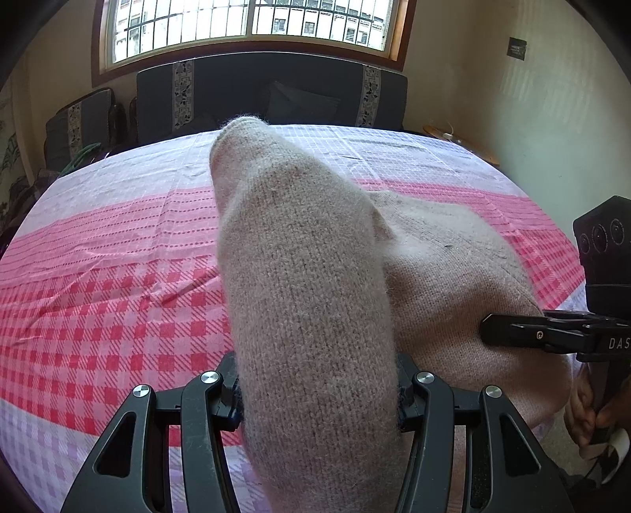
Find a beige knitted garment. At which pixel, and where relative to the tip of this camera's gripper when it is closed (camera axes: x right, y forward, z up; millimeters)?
[308, 276], offset (-2, -44, 31)

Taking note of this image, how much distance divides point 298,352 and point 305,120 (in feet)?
3.98

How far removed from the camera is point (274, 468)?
0.06m

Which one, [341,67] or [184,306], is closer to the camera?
[184,306]

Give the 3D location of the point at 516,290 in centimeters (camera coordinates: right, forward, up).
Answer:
(13.5, 12.0, -1.6)

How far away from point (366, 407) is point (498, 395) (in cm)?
5.0

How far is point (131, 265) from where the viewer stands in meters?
0.19

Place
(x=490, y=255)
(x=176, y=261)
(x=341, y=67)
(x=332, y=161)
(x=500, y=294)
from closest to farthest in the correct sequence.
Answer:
1. (x=500, y=294)
2. (x=490, y=255)
3. (x=176, y=261)
4. (x=332, y=161)
5. (x=341, y=67)

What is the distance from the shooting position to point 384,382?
0.240ft

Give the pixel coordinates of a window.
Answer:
(252, 19)

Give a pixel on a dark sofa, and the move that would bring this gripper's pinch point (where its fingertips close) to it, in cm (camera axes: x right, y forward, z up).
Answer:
[276, 95], offset (-19.1, 82.4, 86.9)

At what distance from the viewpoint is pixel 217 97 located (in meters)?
0.92

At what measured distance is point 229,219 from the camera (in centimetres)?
10.9

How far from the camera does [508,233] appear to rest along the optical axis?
31.8 centimetres

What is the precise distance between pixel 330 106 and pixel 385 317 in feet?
4.15

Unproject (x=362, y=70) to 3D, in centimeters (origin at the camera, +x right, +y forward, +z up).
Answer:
(25.5, 98.9, 107.7)

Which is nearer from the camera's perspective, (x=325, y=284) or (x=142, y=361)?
(x=325, y=284)

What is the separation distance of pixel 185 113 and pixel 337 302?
133.2 centimetres

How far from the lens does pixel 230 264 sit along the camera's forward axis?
0.10m

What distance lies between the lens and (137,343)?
5.66 inches
